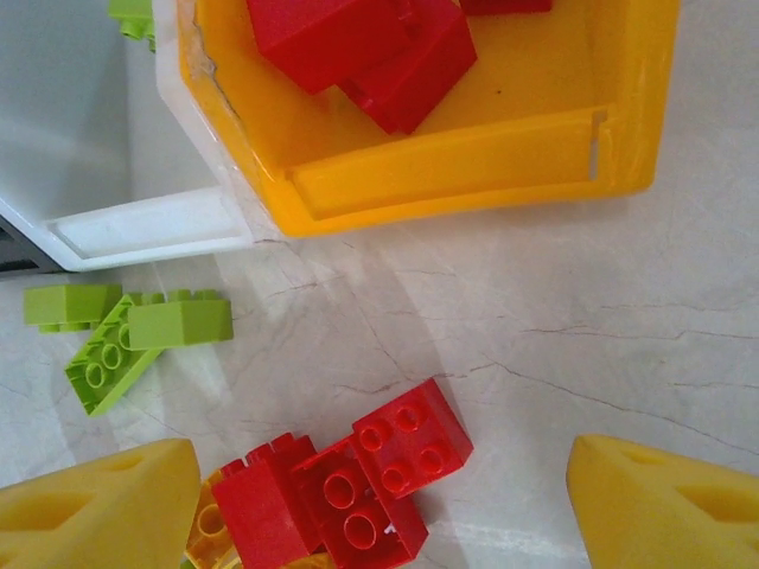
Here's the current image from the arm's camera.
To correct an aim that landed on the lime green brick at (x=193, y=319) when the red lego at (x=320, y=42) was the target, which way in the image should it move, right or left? right
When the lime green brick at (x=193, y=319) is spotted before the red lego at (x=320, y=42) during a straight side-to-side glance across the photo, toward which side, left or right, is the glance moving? right
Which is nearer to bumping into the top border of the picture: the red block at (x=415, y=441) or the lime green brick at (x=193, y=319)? the lime green brick
